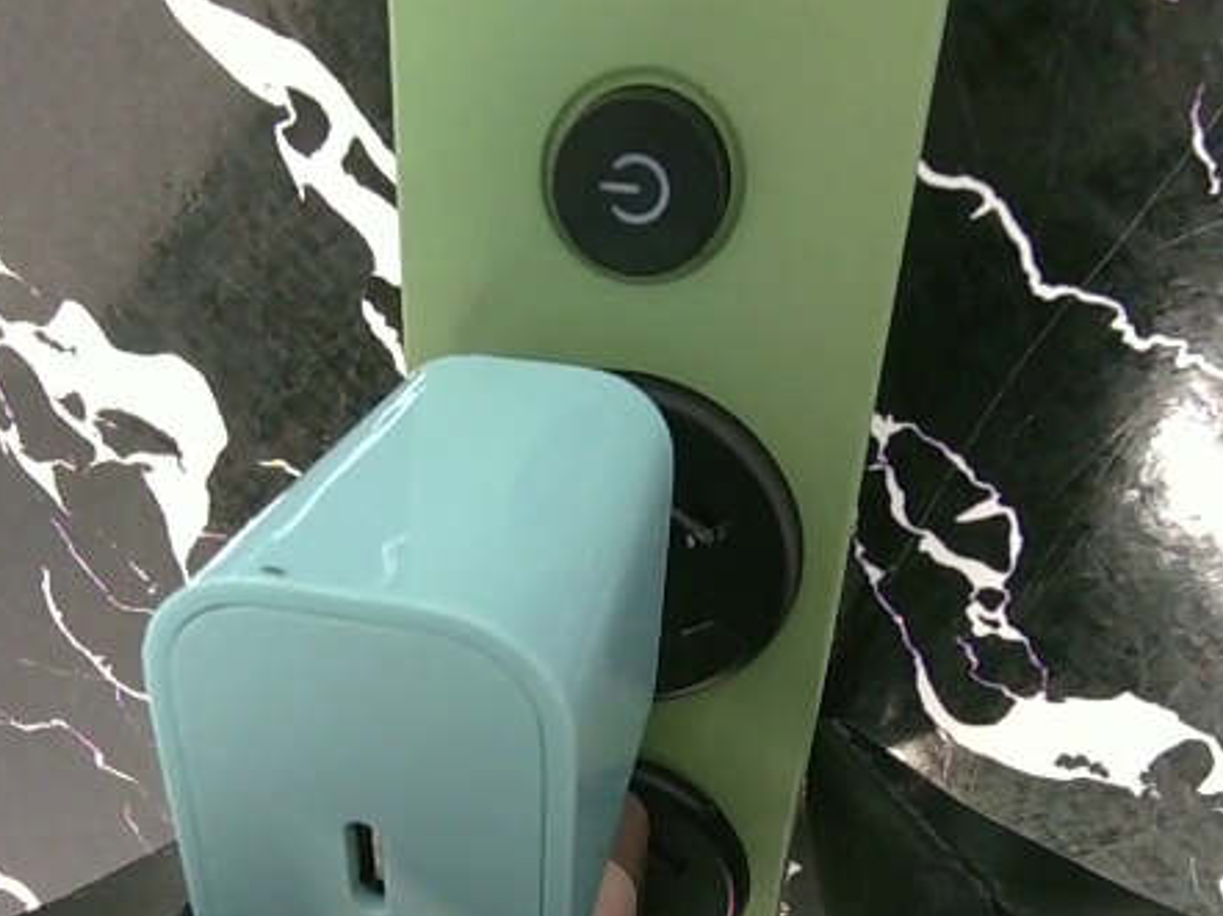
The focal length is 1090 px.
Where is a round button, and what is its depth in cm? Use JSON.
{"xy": [643, 164], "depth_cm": 9.2}
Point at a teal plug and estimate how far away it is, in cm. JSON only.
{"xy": [402, 673], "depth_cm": 6.9}
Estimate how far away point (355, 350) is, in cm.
14.3
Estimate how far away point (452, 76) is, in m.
0.091
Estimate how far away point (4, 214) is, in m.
0.148
